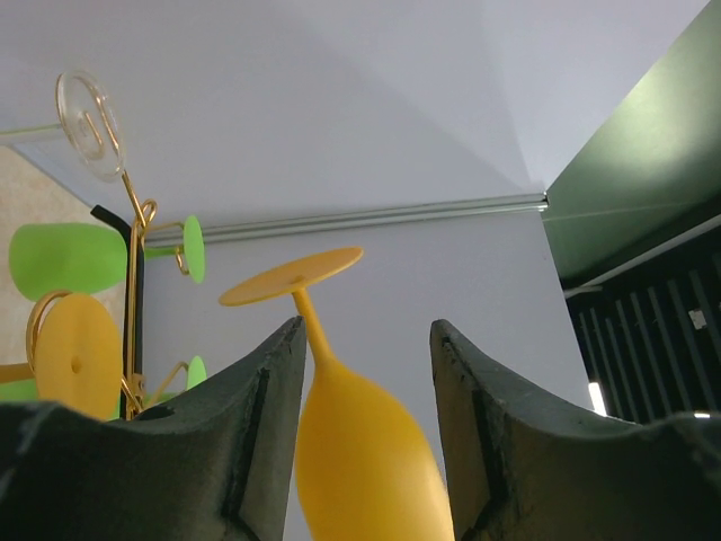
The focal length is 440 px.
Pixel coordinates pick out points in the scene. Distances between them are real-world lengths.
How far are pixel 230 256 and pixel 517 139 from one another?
2.133ft

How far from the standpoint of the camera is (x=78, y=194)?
0.753 metres

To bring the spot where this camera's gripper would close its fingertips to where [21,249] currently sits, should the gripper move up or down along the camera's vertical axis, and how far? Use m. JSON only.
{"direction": "up", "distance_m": 0.040}

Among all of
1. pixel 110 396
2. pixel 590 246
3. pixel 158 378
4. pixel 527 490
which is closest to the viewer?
pixel 527 490

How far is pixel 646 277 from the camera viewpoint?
2228 mm

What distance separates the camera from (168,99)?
23.67 inches

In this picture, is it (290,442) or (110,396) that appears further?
(110,396)

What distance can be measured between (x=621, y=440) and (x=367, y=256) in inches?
38.15

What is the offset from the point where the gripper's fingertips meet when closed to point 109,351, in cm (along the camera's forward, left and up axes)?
(11.7, 15.7, -3.0)

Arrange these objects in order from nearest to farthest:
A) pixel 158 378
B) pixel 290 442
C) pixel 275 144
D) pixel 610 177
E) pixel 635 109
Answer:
pixel 290 442, pixel 275 144, pixel 158 378, pixel 635 109, pixel 610 177

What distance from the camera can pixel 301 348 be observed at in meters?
0.134

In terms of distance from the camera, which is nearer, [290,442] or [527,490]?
[527,490]

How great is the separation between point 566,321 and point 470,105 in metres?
0.547

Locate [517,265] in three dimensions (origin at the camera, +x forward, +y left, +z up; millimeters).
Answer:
(1018, -350, 13)

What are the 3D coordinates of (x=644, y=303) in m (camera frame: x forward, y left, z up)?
(2.248, -1.436, -0.168)

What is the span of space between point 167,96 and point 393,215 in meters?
0.553

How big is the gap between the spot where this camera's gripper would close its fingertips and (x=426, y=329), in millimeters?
828

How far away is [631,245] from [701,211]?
35.4 cm

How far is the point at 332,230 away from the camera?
3.353ft

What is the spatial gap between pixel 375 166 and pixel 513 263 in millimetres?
413

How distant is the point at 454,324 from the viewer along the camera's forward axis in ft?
3.175

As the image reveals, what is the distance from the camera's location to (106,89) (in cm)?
56.8

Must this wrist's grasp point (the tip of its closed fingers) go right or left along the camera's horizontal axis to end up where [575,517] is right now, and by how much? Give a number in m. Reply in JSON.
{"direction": "right", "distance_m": 0.024}

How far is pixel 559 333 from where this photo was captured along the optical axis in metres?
0.970

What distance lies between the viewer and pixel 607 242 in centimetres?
197.7

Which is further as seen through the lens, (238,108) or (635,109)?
(635,109)

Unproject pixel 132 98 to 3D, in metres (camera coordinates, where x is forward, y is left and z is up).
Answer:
(0.590, 0.317, 0.233)
